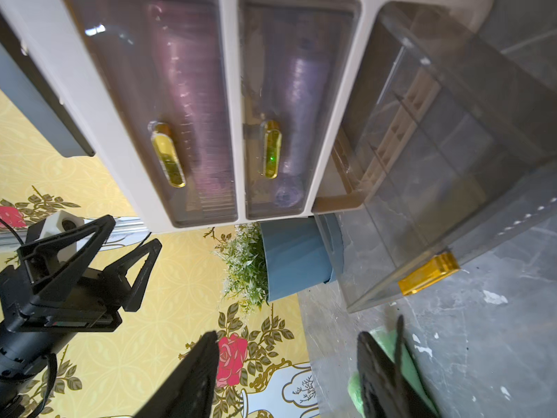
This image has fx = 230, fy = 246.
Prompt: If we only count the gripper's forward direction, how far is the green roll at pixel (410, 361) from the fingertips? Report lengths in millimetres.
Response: The forward offset of the green roll at pixel (410, 361) from the gripper's fingertips along the approach axis is 88 mm.

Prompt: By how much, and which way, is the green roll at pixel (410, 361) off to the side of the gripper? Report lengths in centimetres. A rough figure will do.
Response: The left/right gap between the gripper fingers and the green roll at pixel (410, 361) measures 13 cm to the right.

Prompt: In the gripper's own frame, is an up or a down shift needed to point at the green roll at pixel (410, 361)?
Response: To aim directly at the green roll at pixel (410, 361), the end effector must shift, in its own frame, down.

